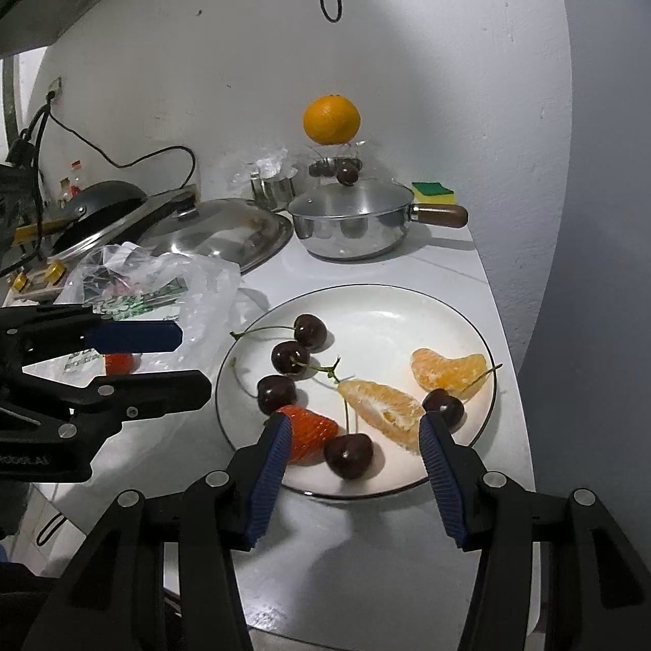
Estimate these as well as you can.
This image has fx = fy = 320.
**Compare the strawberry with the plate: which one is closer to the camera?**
strawberry

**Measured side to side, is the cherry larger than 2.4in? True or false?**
False

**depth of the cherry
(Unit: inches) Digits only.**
6.2

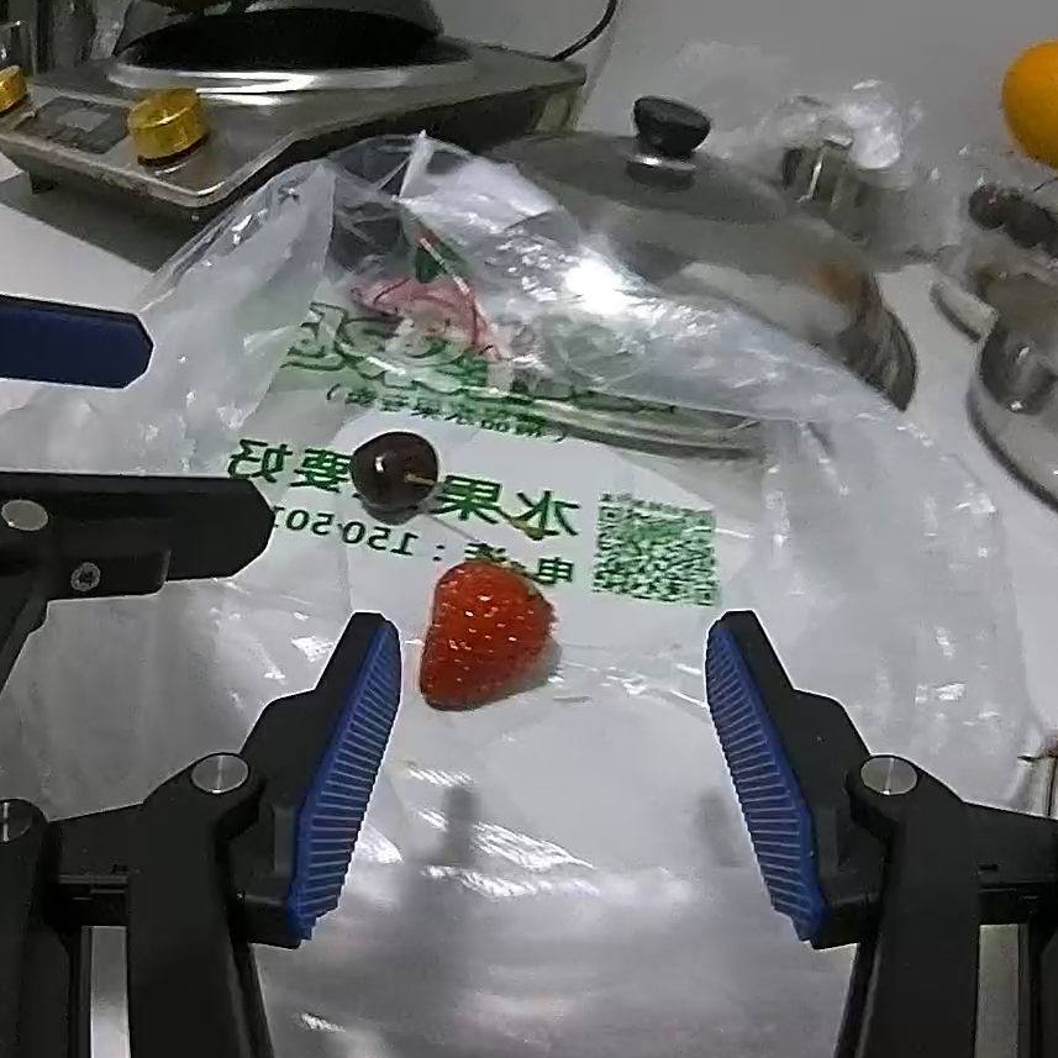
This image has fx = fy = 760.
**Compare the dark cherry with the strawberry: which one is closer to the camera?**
strawberry

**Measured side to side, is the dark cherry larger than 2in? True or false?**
False

